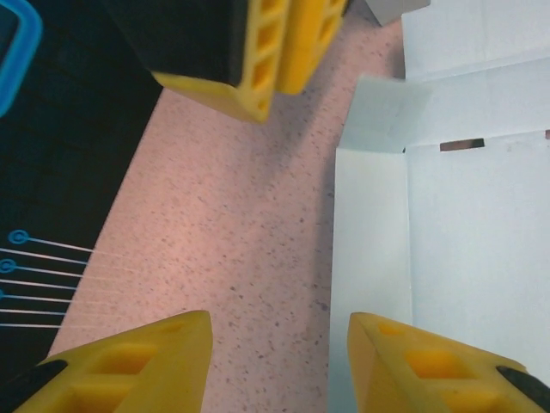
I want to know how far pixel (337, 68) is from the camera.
Maybe 263mm.
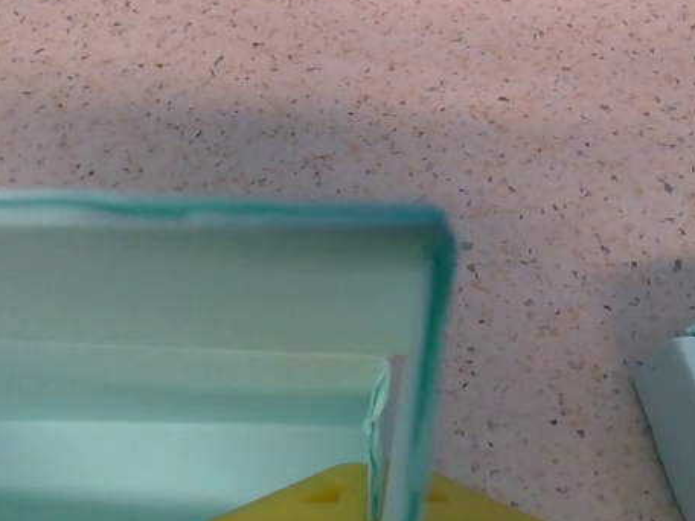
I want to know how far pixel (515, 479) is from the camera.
Maybe 175mm.
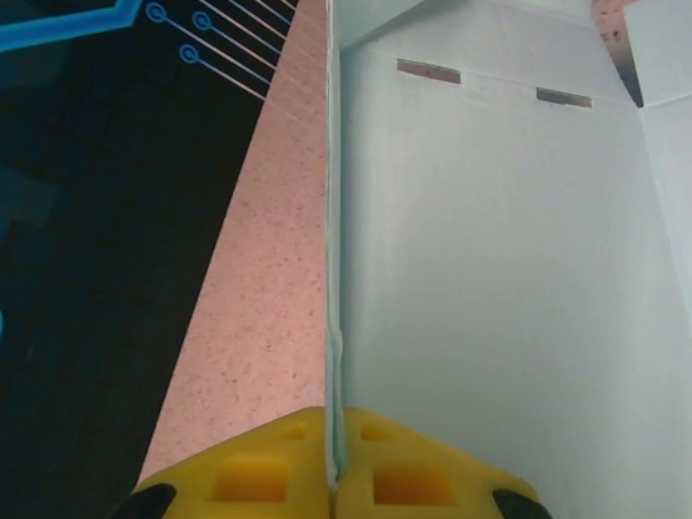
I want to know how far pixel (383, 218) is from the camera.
Maybe 137mm.
